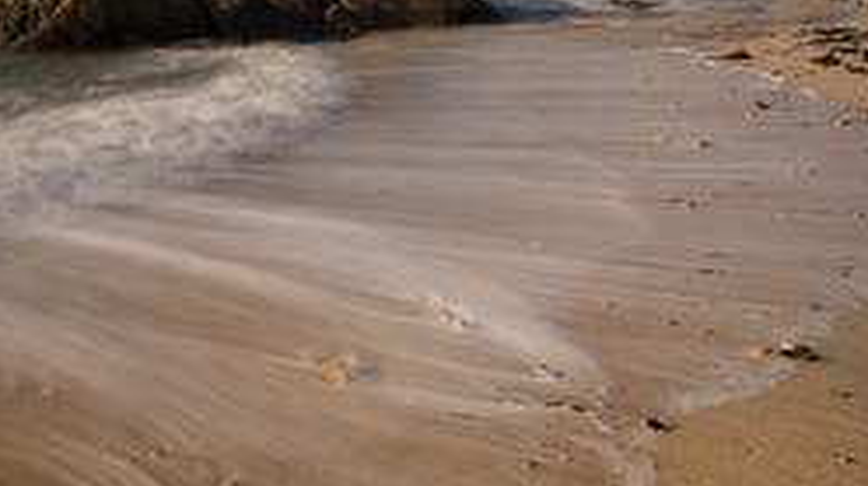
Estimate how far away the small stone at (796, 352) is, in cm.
444.9
